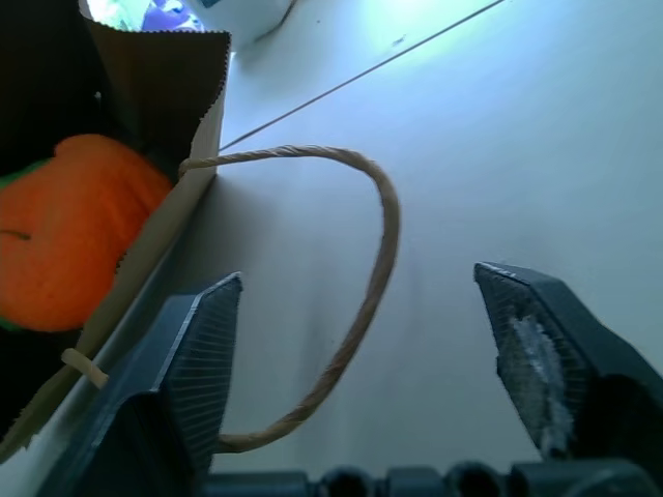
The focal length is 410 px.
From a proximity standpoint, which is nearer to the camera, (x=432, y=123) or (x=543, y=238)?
(x=543, y=238)

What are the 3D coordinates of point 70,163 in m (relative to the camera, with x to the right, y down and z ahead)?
(-0.143, -0.048, 0.226)

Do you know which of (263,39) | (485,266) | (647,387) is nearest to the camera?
(647,387)

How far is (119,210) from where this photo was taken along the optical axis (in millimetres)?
229

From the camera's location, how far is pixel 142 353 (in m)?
0.07

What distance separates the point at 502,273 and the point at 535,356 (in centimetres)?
2.0

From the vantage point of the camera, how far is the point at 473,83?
0.624 ft

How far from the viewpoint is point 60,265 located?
206 millimetres

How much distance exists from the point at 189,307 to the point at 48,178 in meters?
0.20

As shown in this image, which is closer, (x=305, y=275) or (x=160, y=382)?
(x=160, y=382)

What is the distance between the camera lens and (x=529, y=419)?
0.08m

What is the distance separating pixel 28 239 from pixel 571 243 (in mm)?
240

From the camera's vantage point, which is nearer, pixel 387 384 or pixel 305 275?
pixel 387 384

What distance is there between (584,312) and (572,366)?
0.01 meters

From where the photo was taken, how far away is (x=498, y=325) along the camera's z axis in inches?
3.63

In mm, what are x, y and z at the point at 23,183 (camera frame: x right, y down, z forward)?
(-162, -35, 217)

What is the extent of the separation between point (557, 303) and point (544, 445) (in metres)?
0.03

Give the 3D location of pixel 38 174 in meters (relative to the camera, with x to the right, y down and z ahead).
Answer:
(-0.158, -0.040, 0.222)

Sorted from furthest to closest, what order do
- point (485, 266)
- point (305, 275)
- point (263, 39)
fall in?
point (263, 39)
point (305, 275)
point (485, 266)

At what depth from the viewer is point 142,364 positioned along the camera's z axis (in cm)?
6.4

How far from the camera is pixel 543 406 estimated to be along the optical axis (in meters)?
0.07

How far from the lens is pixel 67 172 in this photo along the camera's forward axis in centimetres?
22.1

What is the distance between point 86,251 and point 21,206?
0.135ft
